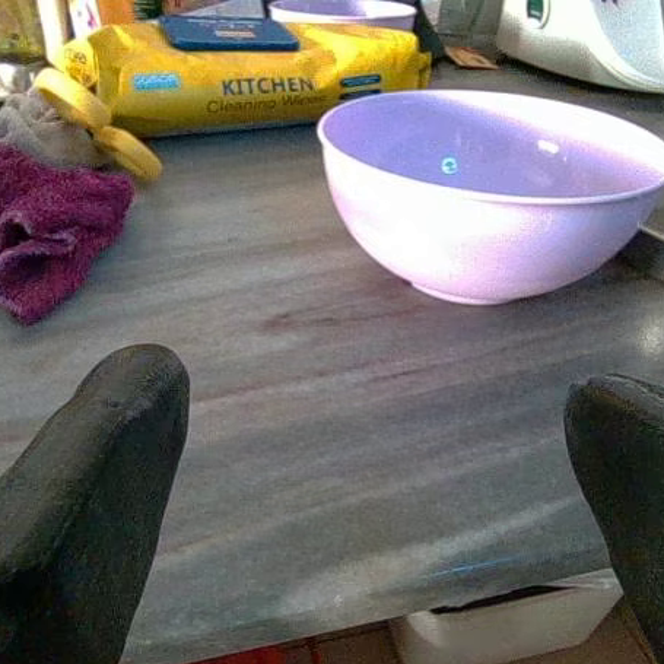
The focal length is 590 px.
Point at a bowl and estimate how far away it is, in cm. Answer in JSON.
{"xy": [489, 197], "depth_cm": 19.2}
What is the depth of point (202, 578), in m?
0.154
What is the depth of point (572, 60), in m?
0.579
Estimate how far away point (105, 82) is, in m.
0.368
